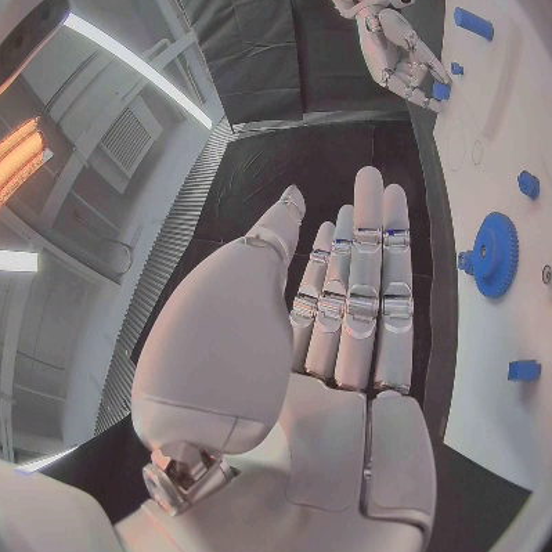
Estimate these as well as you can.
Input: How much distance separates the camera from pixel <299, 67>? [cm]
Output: about 87.7 cm
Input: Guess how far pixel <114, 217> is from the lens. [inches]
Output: about 52.4 in
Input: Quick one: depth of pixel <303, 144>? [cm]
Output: about 103.2 cm
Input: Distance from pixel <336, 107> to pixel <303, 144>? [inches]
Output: about 14.1 in
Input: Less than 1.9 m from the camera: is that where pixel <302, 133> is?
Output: yes
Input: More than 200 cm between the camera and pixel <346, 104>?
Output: no
